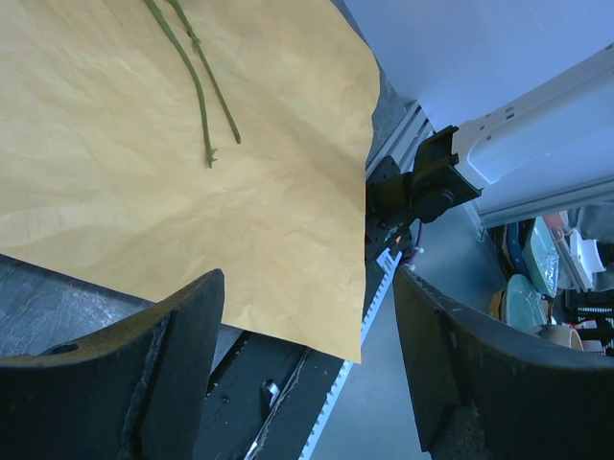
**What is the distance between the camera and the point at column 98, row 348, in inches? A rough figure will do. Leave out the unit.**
3

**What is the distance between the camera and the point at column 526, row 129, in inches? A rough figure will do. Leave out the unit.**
14

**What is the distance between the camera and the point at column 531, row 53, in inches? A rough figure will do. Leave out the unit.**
23

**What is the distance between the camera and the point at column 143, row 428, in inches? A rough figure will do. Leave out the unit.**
3

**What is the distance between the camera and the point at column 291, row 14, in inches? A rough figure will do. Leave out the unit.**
20

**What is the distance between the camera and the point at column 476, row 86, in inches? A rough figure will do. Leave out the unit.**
26

